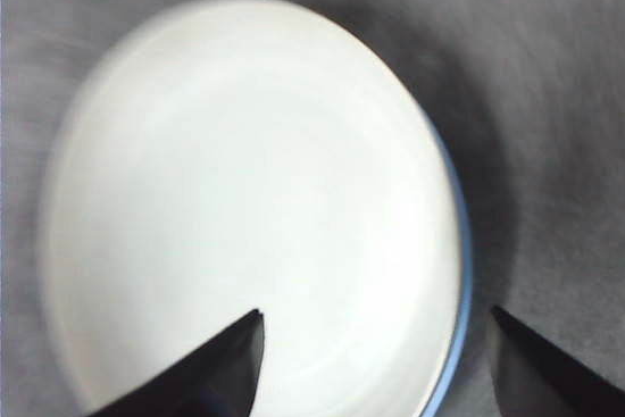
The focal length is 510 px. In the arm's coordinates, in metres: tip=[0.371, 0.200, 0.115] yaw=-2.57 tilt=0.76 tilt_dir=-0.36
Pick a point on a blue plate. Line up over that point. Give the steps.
Blue plate: pixel (460, 273)
Where the gripper would land: (453, 323)
Error right in the picture ≈ 0.004 m
Error up in the picture ≈ 0.015 m
Picture right, in the arm's axes = (cos(yaw), sin(yaw)) = (cos(-2.57), sin(-2.57)) = (-0.841, -0.541)
Picture up, in the arm's axes = (-sin(yaw), cos(yaw)) = (0.541, -0.841)
Move = error right × picture right + error up × picture up = 0.004 × (-0.841, -0.541) + 0.015 × (0.541, -0.841) = (0.005, -0.015) m
Target = tip + move = (0.371, 0.200) + (0.005, -0.015) = (0.376, 0.185) m
Length of the move = √(0.005² + (-0.015)²) = 0.016 m
Already lined up (within 0.02 m)? 0.016 < 0.02, so yes
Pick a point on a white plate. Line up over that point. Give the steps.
White plate: pixel (240, 226)
Where the gripper would land: (453, 323)
Error right in the picture ≈ -0.106 m
Error up in the picture ≈ 0.041 m
Picture right, in the arm's axes = (cos(yaw), sin(yaw)) = (cos(-2.57), sin(-2.57)) = (-0.841, -0.541)
Picture up, in the arm's axes = (-sin(yaw), cos(yaw)) = (0.541, -0.841)
Move = error right × picture right + error up × picture up = -0.106 × (-0.841, -0.541) + 0.041 × (0.541, -0.841) = (0.111, 0.023) m
Target = tip + move = (0.371, 0.200) + (0.111, 0.023) = (0.482, 0.223) m
Length of the move = √(0.111² + 0.023²) = 0.113 m
Already lined up (within 0.02 m)? 0.113 ≥ 0.02, so no
